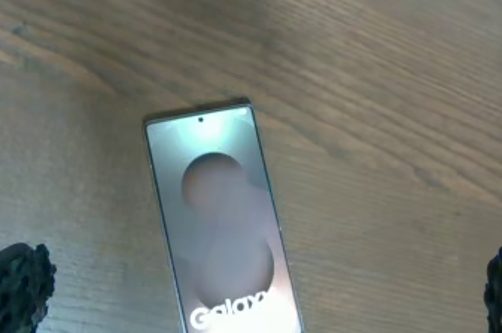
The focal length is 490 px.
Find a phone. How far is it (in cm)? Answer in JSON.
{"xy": [242, 318], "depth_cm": 31.3}
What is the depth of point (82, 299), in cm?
28.8
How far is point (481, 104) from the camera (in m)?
0.436
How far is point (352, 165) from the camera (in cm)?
37.5
